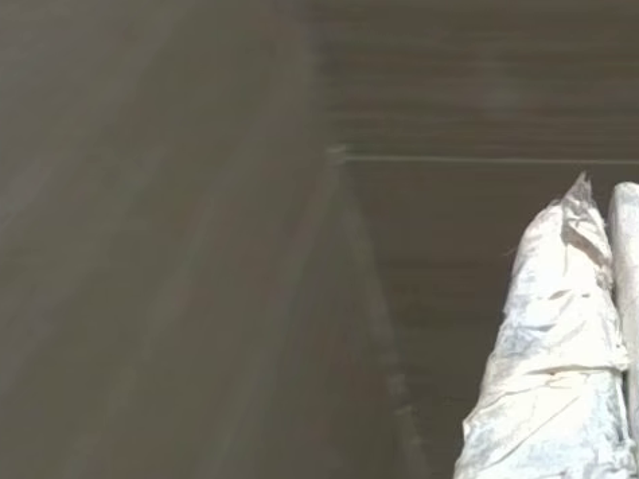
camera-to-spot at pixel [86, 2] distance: 33.7 centimeters
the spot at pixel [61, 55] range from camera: 32.4 centimeters
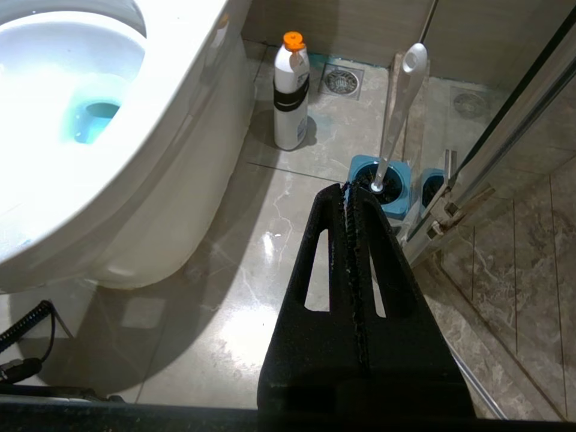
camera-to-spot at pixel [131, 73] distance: 56.7 centimeters
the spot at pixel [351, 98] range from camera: 90.7 centimeters
